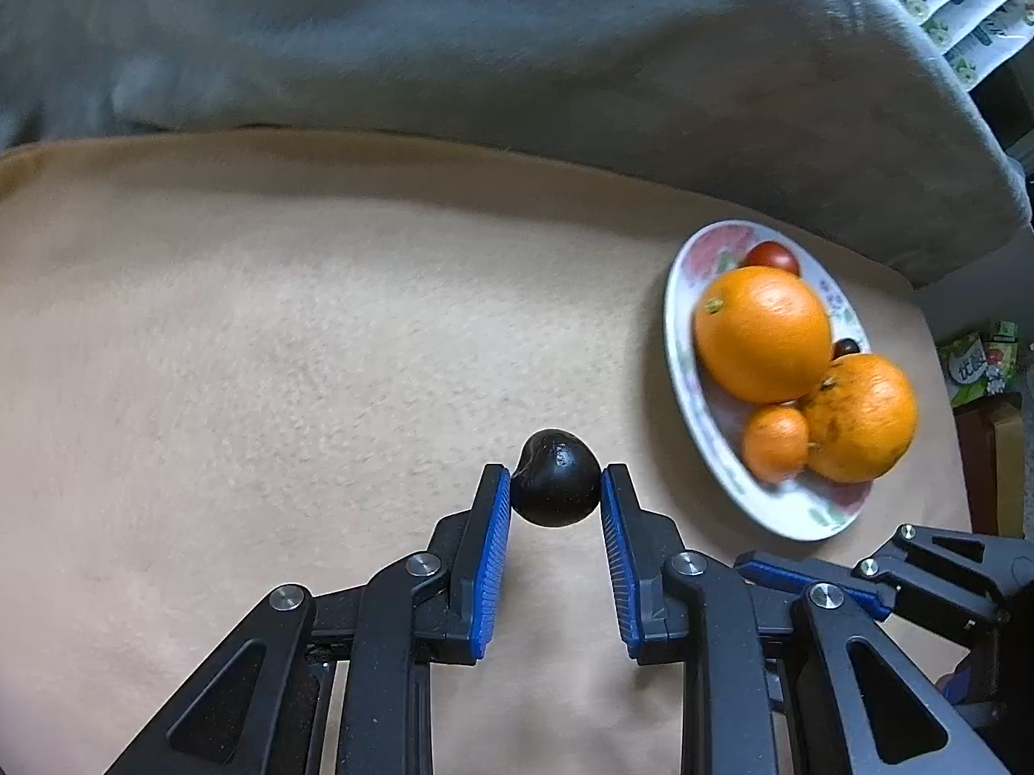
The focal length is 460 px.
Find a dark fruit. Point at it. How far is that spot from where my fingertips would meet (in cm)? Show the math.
Where the fingertips would meet: at (555, 479), depth ≈ 13.1 cm
Dark fruit: at (558, 475), depth ≈ 11.6 cm
Ahead = object depth - fingertip depth = 11.6 - 13.1 = -1.5 cm
Right of the fingertips ≈ 0.1 cm
Down from the fingertips ≈ -0.5 cm
Total distance = √(ahead² + right² + down²) = √((-1.5)² + 0.1² + (-0.5)²) = 1.6 cm
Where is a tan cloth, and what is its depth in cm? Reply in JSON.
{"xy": [250, 358], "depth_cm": 14.8}
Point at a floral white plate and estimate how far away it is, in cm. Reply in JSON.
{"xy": [806, 508], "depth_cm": 19.9}
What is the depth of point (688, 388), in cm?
18.6
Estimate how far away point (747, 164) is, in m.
0.23
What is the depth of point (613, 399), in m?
0.20
